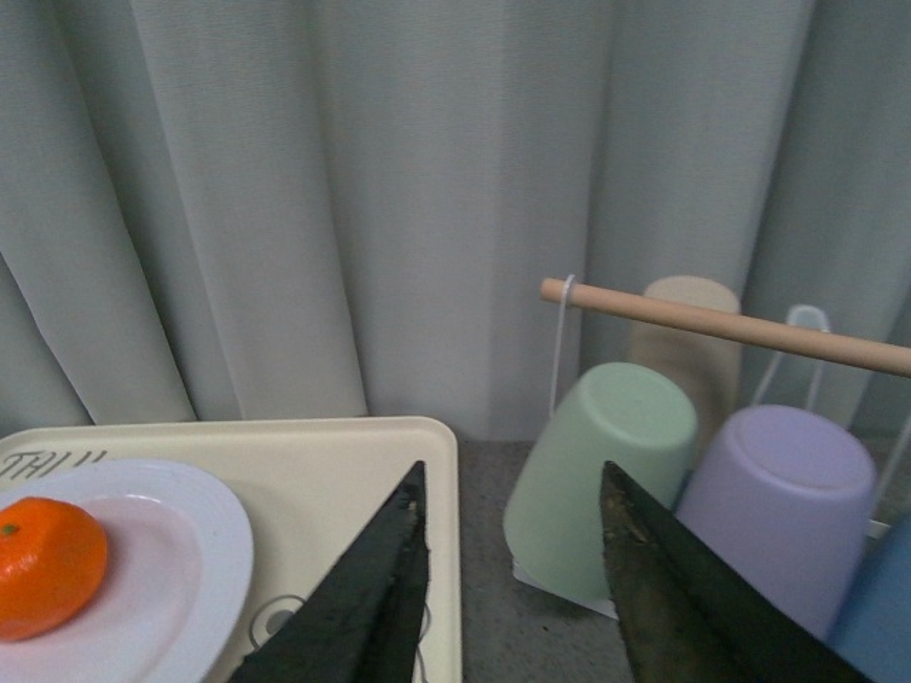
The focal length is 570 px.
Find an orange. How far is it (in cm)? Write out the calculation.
Pixel: (51, 541)
Endpoints: (54, 501), (54, 626)
Size in pixels = 626 - 501 = 125 px
True size ≈ 6.8 cm
Depth = focal length * true size / size in pixels = 570 * 6.8 / 125 = 31.0 cm
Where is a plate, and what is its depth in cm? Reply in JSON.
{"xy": [157, 625], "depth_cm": 32.9}
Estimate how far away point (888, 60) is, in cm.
34.4
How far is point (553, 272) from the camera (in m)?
0.394
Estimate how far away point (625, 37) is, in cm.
34.4
